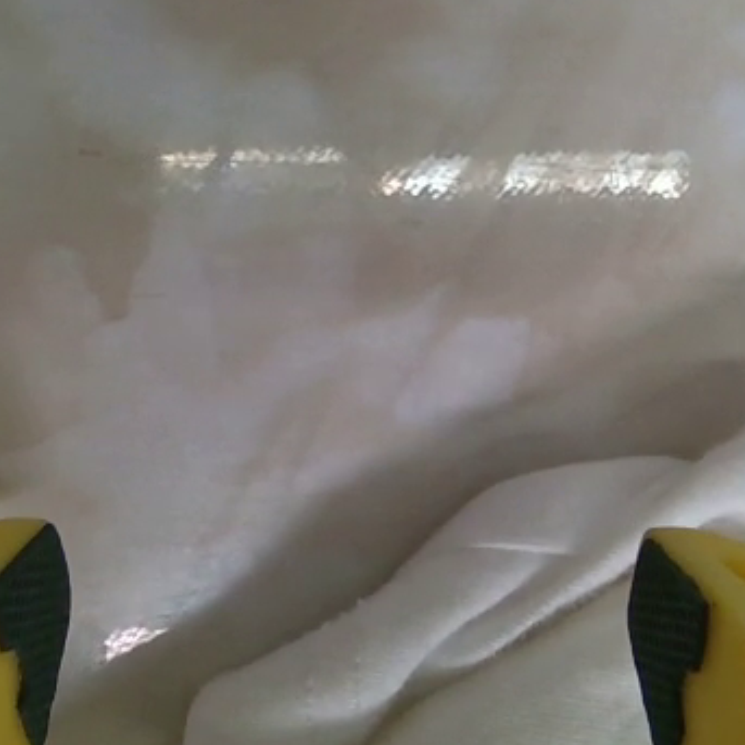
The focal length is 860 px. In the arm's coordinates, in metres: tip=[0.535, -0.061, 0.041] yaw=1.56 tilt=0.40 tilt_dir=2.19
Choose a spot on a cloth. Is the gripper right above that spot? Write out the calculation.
Cloth: at (489, 659)
Spot straight below the gripper: (299, 483)
Error right in the image ~ 0.025 m
Error up in the image ~ -0.027 m
Image right, in the arm's axes = (cos(yaw), sin(yaw)) = (cos(1.56), sin(1.56)) = (0.011, 1.000)
Image up, in the arm's axes = (-sin(yaw), cos(yaw)) = (-1.000, 0.011)
Move = error right * image right + error up * image up = 0.025 * (0.011, 1.000) + (-0.027) * (-1.000, 0.011) = (0.027, 0.025) m
New position = tip + move = (0.535, -0.061) + (0.027, 0.025) = (0.562, -0.036) m
Length of the move = sqrt(0.027**2 + 0.025**2) = 0.037 m
Lined up (within 0.02 m)? 0.037 >= 0.02, so no
